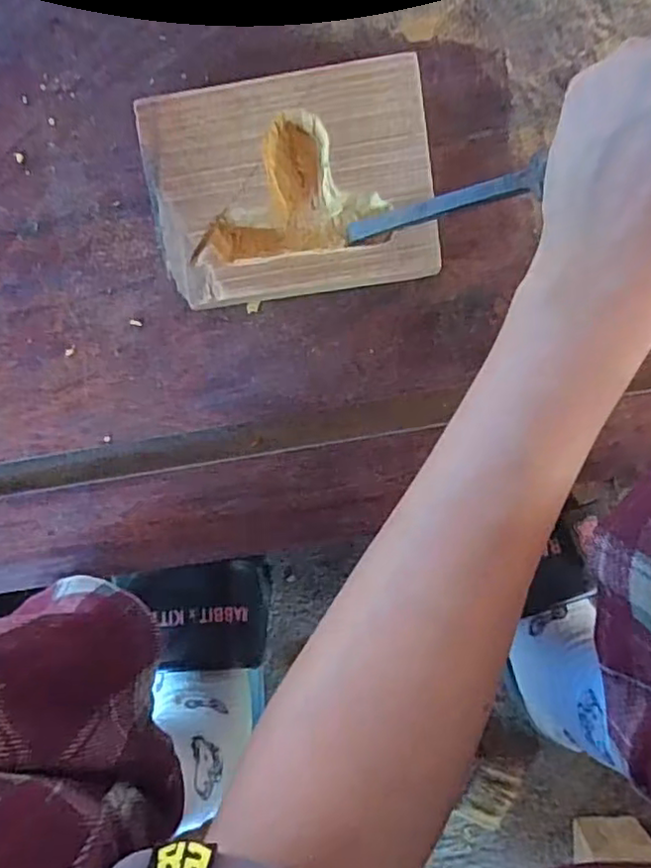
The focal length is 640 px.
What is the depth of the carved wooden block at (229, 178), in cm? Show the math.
Endpoints: (151, 208), (430, 162)
Actual size ≈ 14.6 cm
Size in the image = sqrt((430 - 151)^2 + (208 - 162)^2) = 283 px
Distance from the camera = focal length * actual size / size in the image = 640 * 14.6 / 283 = 33.0 cm
